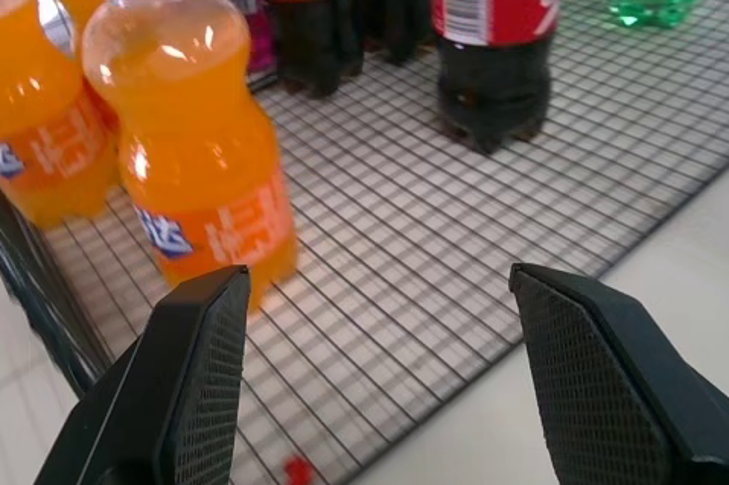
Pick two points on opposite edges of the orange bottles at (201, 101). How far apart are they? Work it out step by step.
True size ≈ 4.8 cm
Opposite edges: (119, 129), (246, 87)
Size in the image = √((246 − 119)² + (129 − 87)²) = 134 px
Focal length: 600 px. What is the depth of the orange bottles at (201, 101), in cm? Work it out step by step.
Distance from the camera = focal length × true size / size in the image = 600 × 4.8 / 134 = 21.5 cm
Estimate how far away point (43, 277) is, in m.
0.130
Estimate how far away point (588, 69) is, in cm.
37.2
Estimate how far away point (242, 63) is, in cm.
20.9
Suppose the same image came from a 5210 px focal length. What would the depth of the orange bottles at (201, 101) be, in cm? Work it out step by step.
Distance from the camera = focal length × true size / size in the image = 5210 × 4.8 / 134 = 186.6 cm
